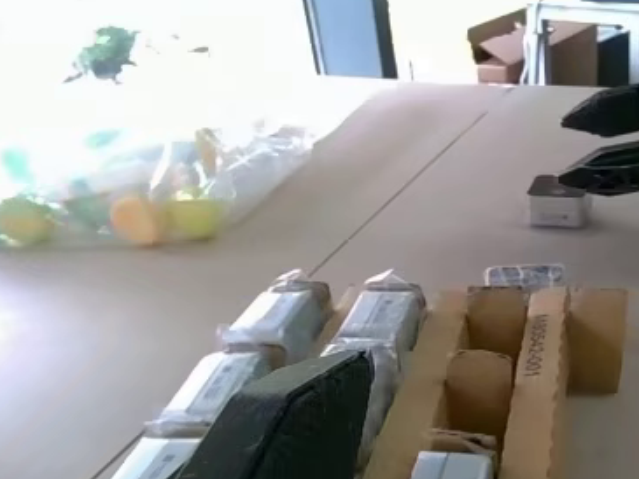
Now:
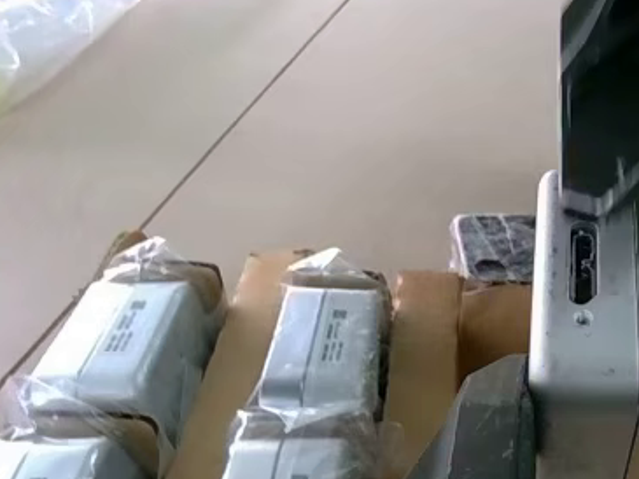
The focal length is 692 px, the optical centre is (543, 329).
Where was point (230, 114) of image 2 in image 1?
[358, 222]
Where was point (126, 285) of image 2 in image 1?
[278, 293]
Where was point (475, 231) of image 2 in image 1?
[498, 275]
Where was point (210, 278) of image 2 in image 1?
[323, 291]
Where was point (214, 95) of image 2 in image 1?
[350, 211]
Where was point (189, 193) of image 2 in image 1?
[327, 267]
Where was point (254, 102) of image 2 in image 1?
[375, 214]
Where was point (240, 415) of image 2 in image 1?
[327, 345]
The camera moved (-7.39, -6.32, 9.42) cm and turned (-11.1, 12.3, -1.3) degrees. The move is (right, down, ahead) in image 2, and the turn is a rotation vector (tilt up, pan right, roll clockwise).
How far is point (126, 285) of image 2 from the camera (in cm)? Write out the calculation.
In image 1: (278, 293)
Lens distortion: small
With the camera's turn undone = (278, 293) rotated by (11.1, -12.3, 1.3) degrees = (79, 133)
Disparity in y = 133 - 285 = -152 px
Pixels from centre = 133 - 329 = -196 px
Depth = (focal length × move down - pixels from centre × move ahead) / disparity = (692 × (-6.32) - (-196) × 9.42) / (-152) = (-4373.44 - (-1846.32)) / (-152) = -2527.12 / (-152) = 16.6 cm
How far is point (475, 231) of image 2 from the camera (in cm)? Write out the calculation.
In image 1: (498, 275)
Lens distortion: small
With the camera's turn undone = (498, 275) rotated by (11.1, -12.3, 1.3) degrees = (342, 128)
Disparity in x = 342 - 475 = -133 px
Pixels from centre = 342 - 543 = -201 px
Depth = (focal length × move right - pixels from centre × move ahead) / disparity = (692 × (-7.39) - (-201) × 9.42) / (-133) = (-5113.88 - (-1893.42)) / (-133) = -3220.46 / (-133) = 24.2 cm
